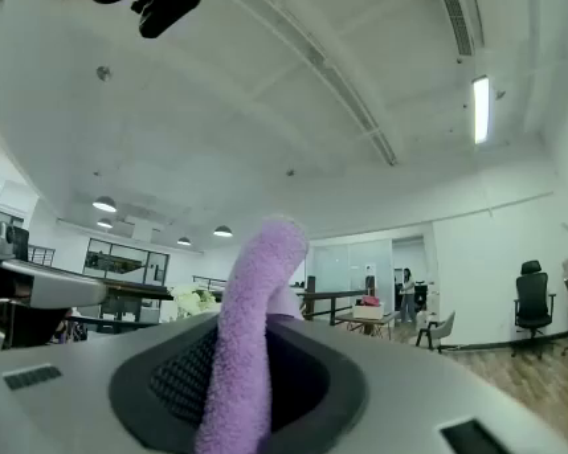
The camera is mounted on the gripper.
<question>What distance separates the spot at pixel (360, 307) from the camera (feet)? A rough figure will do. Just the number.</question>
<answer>7</answer>
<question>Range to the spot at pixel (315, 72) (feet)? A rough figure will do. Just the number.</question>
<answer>6</answer>
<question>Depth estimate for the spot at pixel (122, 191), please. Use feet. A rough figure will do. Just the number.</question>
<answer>15</answer>
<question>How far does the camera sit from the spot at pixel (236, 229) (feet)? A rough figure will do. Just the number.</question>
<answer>20</answer>
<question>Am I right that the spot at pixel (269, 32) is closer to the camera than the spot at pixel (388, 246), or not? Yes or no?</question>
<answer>yes</answer>
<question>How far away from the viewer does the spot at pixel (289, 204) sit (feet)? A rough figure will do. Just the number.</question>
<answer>17</answer>
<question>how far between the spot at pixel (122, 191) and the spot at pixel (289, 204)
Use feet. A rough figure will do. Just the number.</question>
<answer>16</answer>
